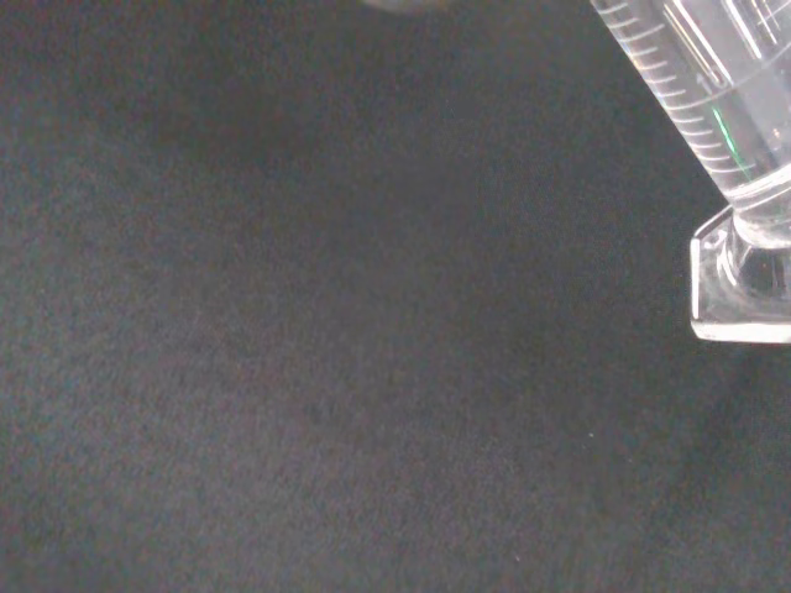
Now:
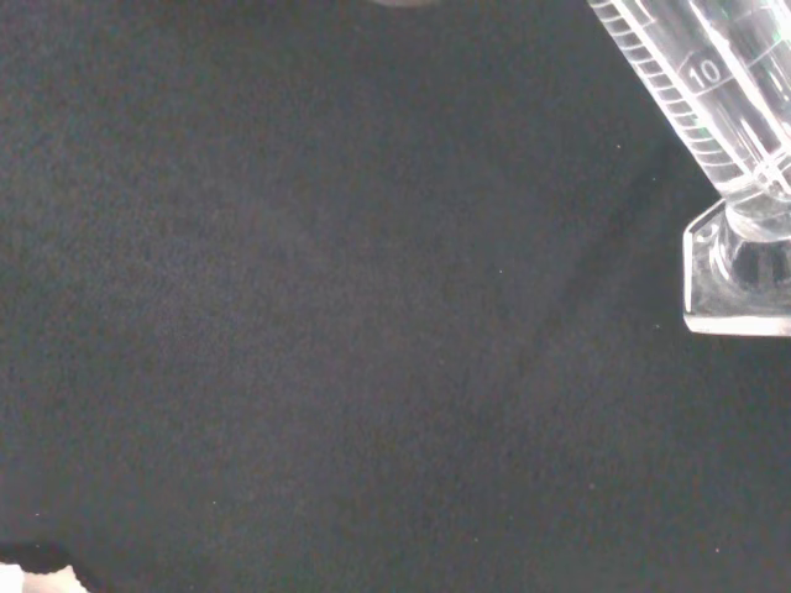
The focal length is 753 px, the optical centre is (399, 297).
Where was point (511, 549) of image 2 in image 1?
out of view
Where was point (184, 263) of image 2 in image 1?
[203, 421]
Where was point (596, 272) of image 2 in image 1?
[725, 436]
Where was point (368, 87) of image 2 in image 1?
[413, 213]
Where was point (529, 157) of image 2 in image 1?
[615, 286]
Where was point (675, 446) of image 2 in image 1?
out of view
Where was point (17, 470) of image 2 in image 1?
out of view
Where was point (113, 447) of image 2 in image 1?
out of view
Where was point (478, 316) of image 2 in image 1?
[565, 495]
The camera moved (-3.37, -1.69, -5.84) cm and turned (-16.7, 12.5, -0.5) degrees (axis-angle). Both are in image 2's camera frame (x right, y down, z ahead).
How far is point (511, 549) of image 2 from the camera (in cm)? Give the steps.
Same point in image 1: out of view, so can't triangulate
Depth ≈ 33.0 cm
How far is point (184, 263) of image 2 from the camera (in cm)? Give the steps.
Same point in image 1: (203, 421)
Lens distortion: small
Without the rotation = (203, 421) rotated by (16.7, -12.5, 0.5) degrees = (14, 197)
Parallax in x = 14 − 184 = -170 px
Pixels from centre = 14 − 399 = -385 px
Depth = (focal length × move right − pixels from centre × move ahead) / parallax = (753 × (-3.37) − (-385) × (-5.84)) / (-170) = (-2537.61 − 2248.4) / (-170) = -4786.01 / (-170) = 28.2 cm
